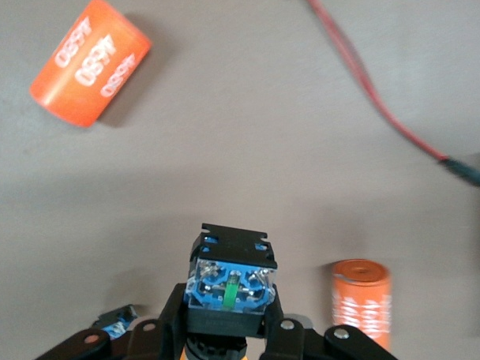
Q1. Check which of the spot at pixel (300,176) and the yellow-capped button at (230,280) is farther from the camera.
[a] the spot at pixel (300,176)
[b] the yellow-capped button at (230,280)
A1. [a]

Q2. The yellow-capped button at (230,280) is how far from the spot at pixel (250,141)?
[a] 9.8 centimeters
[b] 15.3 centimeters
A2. [b]

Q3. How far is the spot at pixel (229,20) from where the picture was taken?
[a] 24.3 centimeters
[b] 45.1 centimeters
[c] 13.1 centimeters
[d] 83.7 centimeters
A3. [a]

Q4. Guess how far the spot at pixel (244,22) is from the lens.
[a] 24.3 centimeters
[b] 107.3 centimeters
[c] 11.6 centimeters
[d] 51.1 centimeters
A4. [a]

